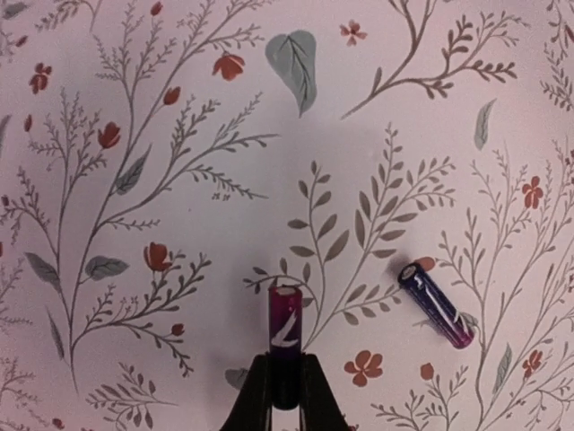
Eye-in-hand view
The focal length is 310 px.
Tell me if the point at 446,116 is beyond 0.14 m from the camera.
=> no
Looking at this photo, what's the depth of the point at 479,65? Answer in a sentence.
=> I'd estimate 0.101 m.
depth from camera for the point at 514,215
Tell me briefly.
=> Somewhere near 0.105 m.
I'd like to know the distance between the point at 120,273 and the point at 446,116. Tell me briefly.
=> Around 0.144 m.
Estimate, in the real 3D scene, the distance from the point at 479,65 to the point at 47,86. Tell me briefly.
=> 0.197 m
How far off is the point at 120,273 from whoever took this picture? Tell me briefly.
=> 0.112 m, roughly.
